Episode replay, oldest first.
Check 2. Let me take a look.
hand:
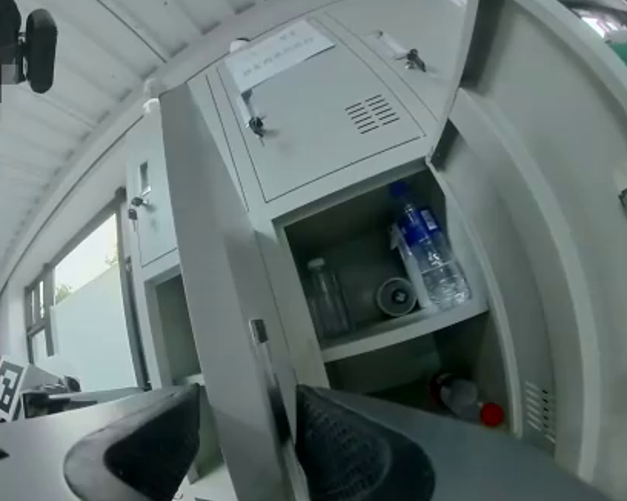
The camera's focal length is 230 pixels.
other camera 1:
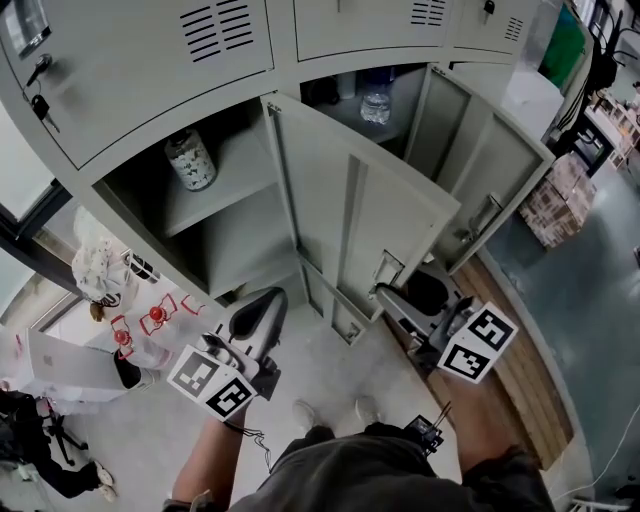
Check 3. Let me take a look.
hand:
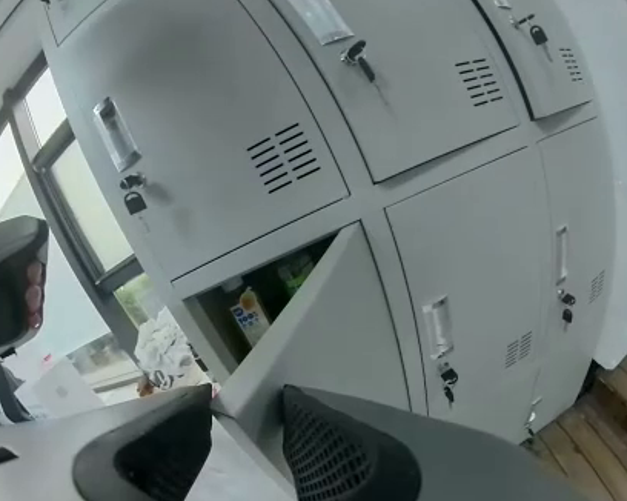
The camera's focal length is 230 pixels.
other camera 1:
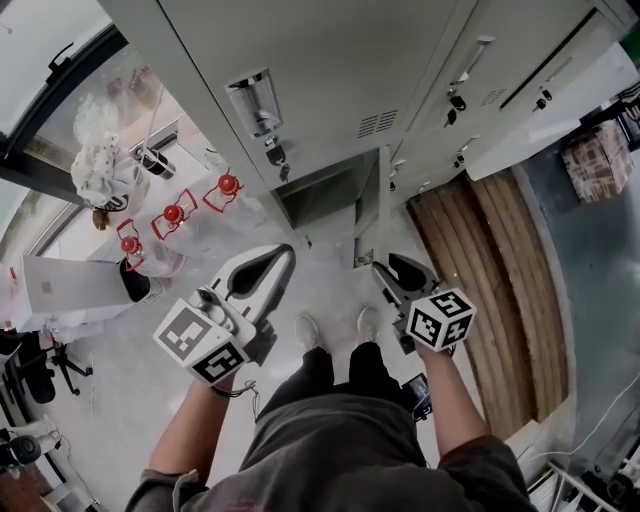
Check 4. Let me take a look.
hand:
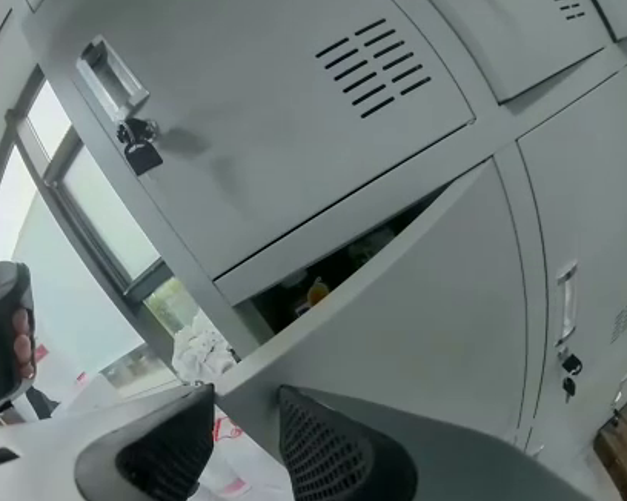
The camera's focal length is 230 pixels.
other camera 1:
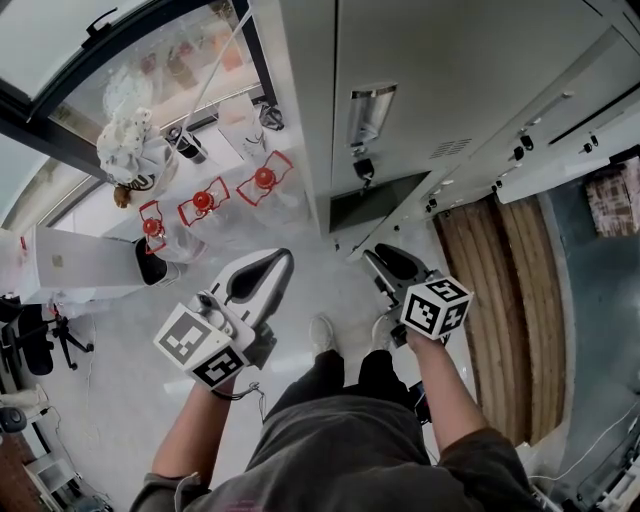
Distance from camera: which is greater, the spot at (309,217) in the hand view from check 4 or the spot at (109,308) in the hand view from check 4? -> The spot at (109,308) in the hand view from check 4
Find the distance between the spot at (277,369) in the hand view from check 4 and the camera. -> 10 centimetres
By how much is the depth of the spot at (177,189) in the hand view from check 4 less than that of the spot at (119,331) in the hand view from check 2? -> 107 centimetres
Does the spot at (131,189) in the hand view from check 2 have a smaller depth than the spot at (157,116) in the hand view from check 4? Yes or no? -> No
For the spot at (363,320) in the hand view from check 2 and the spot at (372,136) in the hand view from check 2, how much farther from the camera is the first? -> 23 centimetres
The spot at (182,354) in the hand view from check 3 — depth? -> 90 centimetres
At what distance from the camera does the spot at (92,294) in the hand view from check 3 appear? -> 90 centimetres
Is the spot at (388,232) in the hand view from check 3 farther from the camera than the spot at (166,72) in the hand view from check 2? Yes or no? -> No
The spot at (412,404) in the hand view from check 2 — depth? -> 45 centimetres
